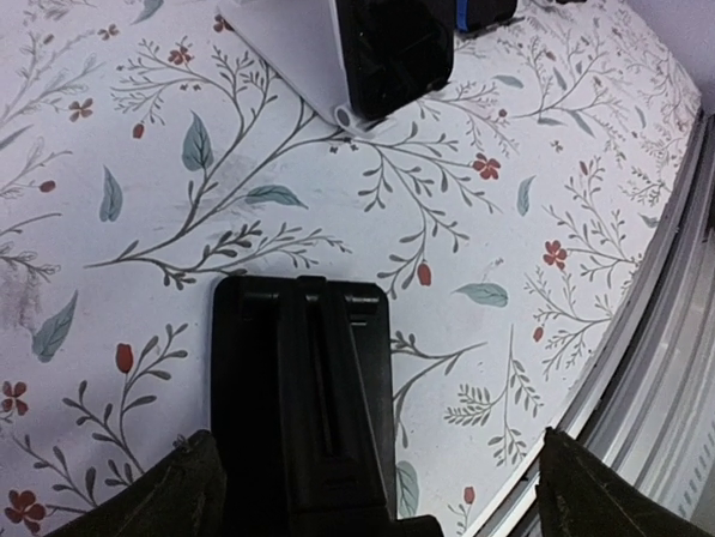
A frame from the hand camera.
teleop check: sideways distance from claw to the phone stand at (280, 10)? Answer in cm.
Left 5.7 cm

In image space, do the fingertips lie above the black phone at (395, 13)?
No

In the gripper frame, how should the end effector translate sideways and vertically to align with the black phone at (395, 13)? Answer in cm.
Right 0.6 cm / up 11.1 cm

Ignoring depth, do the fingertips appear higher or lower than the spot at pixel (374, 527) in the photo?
Higher

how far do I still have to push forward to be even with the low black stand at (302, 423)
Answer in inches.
Approximately 0.3 in

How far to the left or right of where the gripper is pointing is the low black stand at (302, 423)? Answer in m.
Left 0.021 m

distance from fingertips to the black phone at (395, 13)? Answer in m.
Approximately 0.161 m

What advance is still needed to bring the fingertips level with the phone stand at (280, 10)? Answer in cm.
Approximately 17.6 cm

